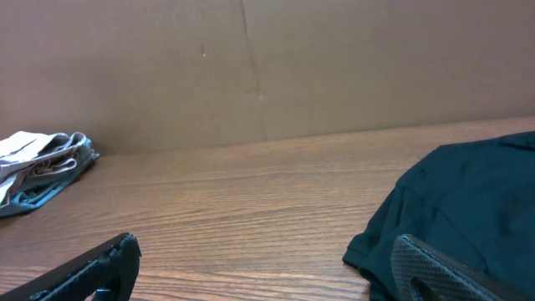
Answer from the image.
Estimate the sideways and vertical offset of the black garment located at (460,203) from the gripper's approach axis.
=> 9.0 inches to the right, 4.6 inches down
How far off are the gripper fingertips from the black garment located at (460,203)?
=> 12.6 inches
